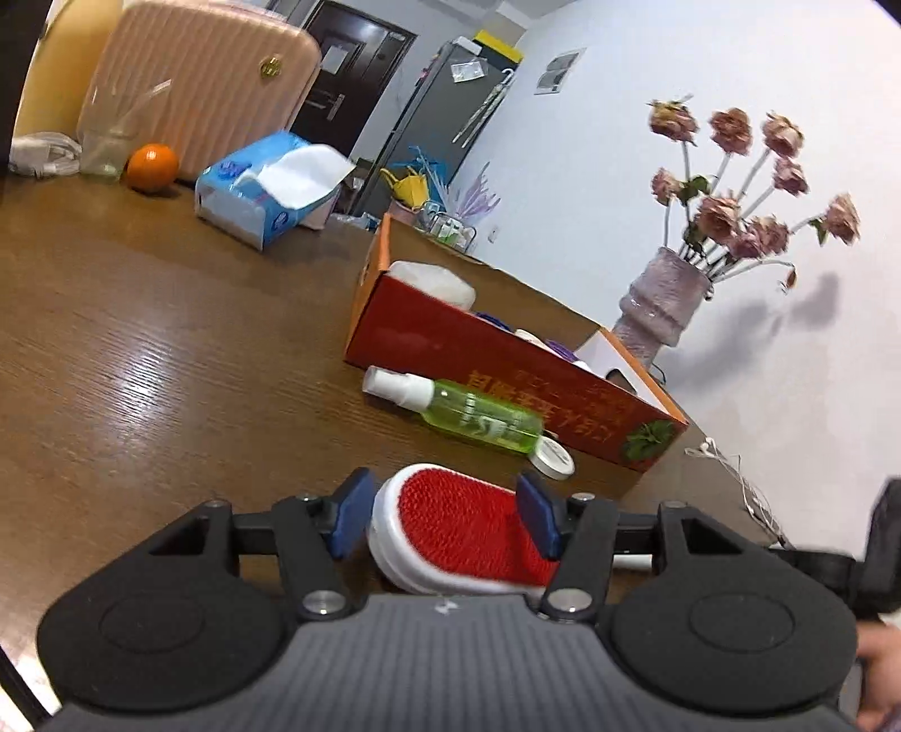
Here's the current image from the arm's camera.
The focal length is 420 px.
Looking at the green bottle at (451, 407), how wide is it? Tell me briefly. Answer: Around 3 cm, I'd say.
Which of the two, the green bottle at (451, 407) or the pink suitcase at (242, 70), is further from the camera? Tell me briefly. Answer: The more distant is the pink suitcase.
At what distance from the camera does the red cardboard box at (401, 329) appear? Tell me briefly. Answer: Roughly 28 cm from the viewpoint.
